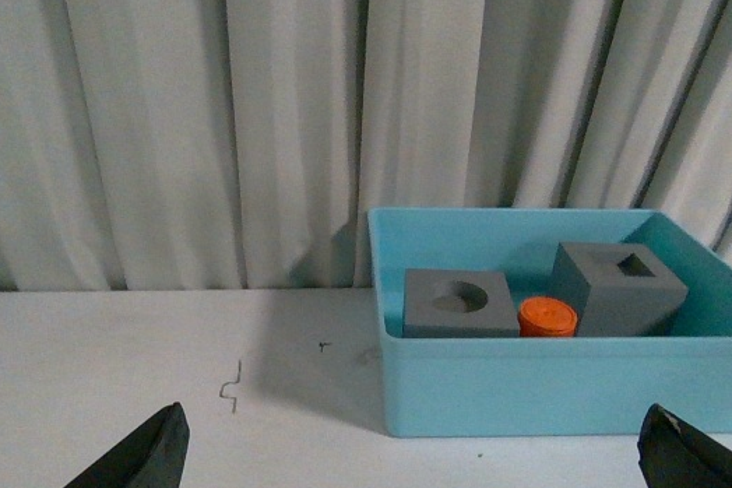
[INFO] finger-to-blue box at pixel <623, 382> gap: 367 mm
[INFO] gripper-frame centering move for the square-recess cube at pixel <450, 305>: 75 mm right / 174 mm down
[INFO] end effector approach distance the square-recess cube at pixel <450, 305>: 323 mm
